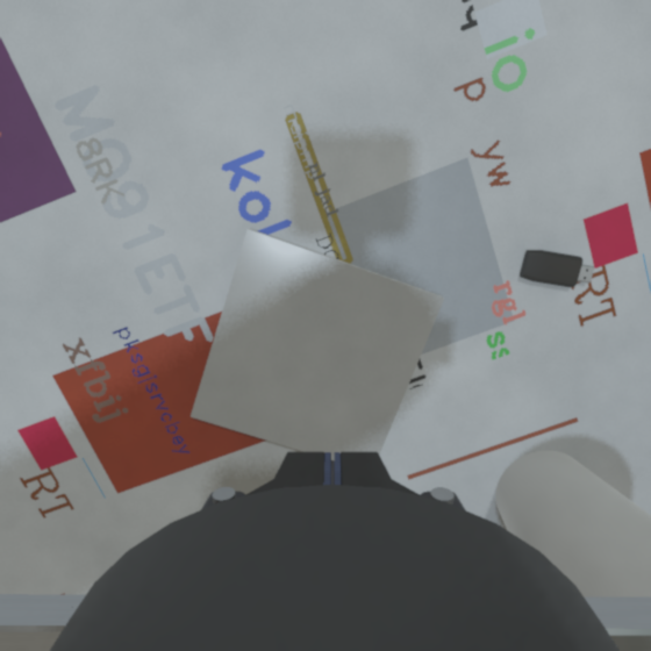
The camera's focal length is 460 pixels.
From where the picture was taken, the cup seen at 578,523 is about 18.3 cm away.
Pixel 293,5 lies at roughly 19.0 cm from the camera.
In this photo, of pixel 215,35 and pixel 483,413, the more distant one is pixel 483,413.
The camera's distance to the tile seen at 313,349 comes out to 21.8 cm.
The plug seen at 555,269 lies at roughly 21.3 cm from the camera.
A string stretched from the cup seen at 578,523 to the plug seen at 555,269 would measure 11.0 cm.
